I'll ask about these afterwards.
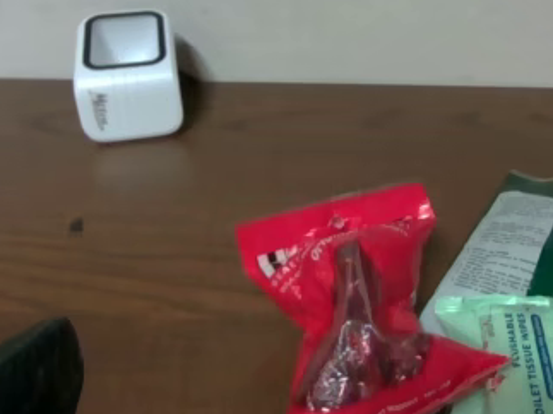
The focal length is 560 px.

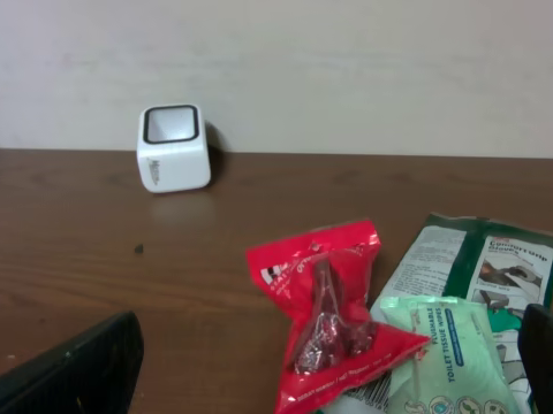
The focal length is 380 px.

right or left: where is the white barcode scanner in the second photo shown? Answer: left
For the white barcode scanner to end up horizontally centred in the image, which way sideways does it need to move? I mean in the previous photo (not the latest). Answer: right
